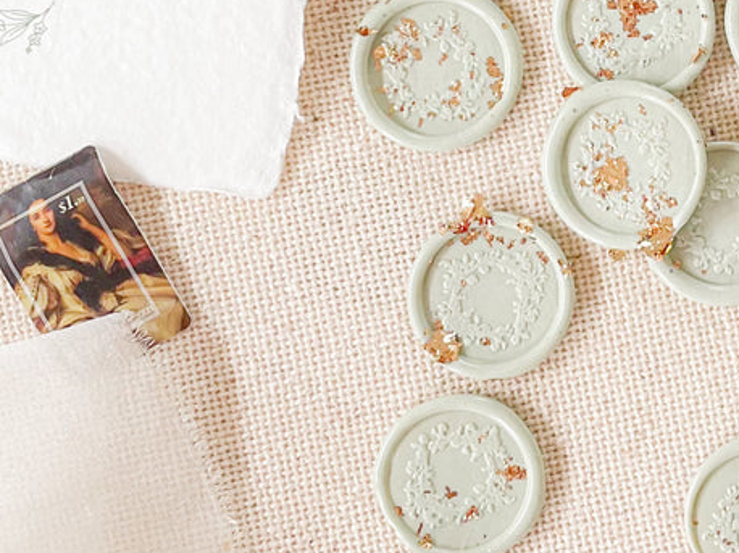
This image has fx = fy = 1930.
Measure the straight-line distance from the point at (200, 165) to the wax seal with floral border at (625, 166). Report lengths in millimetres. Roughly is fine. 71 millimetres
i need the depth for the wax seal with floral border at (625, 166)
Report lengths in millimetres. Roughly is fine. 317 millimetres
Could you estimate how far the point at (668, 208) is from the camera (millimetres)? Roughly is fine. 316 millimetres
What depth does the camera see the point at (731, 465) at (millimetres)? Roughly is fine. 322 millimetres
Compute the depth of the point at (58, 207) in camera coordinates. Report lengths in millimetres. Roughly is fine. 322 millimetres
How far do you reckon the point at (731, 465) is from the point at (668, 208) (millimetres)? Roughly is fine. 44 millimetres
